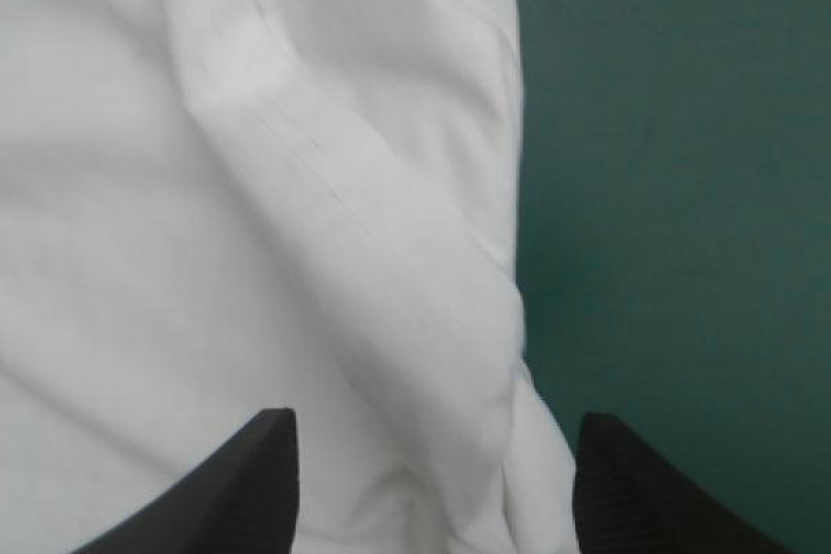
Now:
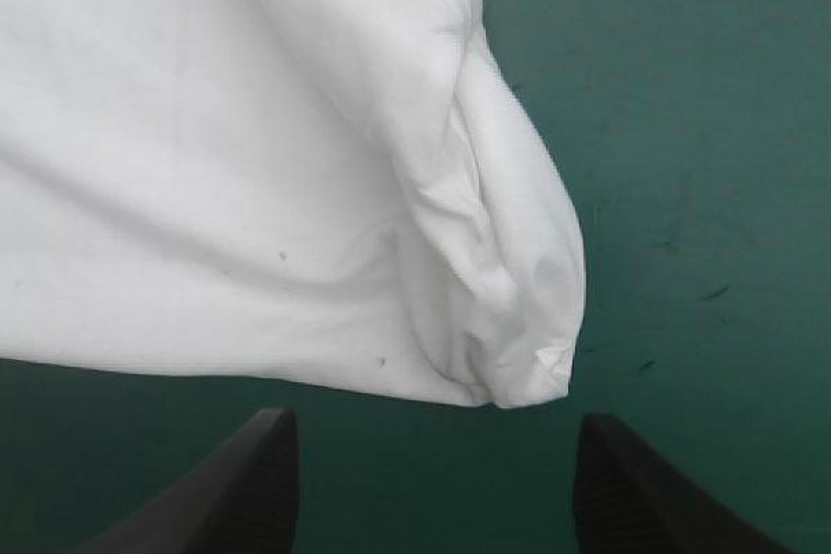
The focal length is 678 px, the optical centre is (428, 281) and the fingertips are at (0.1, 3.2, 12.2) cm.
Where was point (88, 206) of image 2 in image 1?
[103, 436]
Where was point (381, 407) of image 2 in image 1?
out of view
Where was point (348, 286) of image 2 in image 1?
[360, 536]
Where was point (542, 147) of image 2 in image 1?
[560, 436]
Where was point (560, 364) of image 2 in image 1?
out of view
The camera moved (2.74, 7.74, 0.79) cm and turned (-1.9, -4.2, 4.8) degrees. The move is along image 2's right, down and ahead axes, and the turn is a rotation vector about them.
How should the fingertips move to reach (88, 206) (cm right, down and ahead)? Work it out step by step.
Same point in image 1: (103, 436)
Lens distortion: small
Corrected for the turn = (103, 436) rotated by (1.9, 4.2, -4.8) degrees = (177, 432)
Shift in y = 432 - 206 = 226 px
Pixels from centre = 432 - 281 = 151 px
Depth = (focal length × move down - pixels from centre × move ahead) / shift = (678 × 7.74 - 151 × 0.79) / 226 = (5247.72 - 119.29) / 226 = 5128.43 / 226 = 22.7 cm
Right of the camera = (x - centre x) × depth / focal length = (88 - 428) × 22.7 / 678 = -11.4 cm
Down from the camera = (y - centre y) × depth / focal length = (206 - 281) × 22.7 / 678 = -2.5 cm
From the fingertips = (right, down, depth) - fingertips = (-11.4, -2.5, 22.7) - (0.1, 3.2, 12.2) = (-11.5, -5.7, 10.5) cm
Would the fingertips close on that exact spot? no
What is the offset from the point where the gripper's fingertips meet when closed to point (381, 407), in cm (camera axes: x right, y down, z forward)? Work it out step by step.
Same point in image 1: out of view, so can't triangulate
Estimated depth ≈ 23.5 cm
Right of the camera = (x - centre x) × depth / focal length = (381 - 428) × 23.5 / 678 = -1.6 cm
Down from the camera = (y - centre y) × depth / focal length = (407 - 281) × 23.5 / 678 = 4.4 cm
From the fingertips = (right, down, depth) - fingertips = (-1.6, 4.4, 23.5) - (0.1, 3.2, 12.2) = (-1.7, 1.2, 11.3) cm
Would the fingertips close on that exact spot? no
